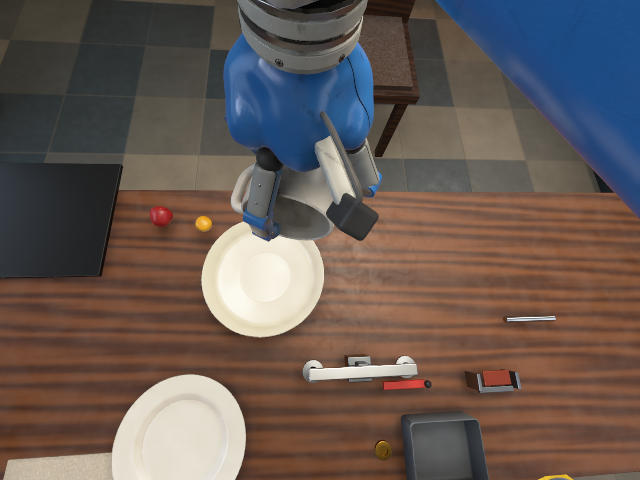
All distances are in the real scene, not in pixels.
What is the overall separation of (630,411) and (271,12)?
1071 mm

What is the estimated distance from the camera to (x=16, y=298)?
0.637m

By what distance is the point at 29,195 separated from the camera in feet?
2.289

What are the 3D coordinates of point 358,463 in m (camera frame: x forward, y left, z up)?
(0.595, -0.082, -0.476)

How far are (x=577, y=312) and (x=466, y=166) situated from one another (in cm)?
128.5

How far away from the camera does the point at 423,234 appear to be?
763 millimetres

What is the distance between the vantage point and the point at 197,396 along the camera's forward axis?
1.961 feet

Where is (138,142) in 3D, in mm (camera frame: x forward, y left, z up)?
(1666, 1083, 582)

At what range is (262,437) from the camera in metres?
0.595

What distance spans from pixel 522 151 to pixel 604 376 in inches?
64.55

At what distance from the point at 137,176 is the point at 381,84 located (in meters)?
1.408

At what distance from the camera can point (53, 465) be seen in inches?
21.65

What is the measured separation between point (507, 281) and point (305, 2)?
840 mm

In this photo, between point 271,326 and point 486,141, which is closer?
point 271,326

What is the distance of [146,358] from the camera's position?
622mm

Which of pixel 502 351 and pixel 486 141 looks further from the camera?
pixel 486 141

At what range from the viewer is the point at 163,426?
1.913ft

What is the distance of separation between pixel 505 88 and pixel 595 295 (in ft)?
6.185

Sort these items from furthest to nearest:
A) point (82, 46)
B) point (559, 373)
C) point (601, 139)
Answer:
point (82, 46), point (559, 373), point (601, 139)

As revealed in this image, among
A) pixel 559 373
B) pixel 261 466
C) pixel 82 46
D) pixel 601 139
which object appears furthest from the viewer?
pixel 82 46

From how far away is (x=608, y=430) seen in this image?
2.143 ft

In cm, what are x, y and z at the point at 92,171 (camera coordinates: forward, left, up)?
(72.9, 59.4, 17.9)

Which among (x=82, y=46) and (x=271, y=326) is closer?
(x=271, y=326)
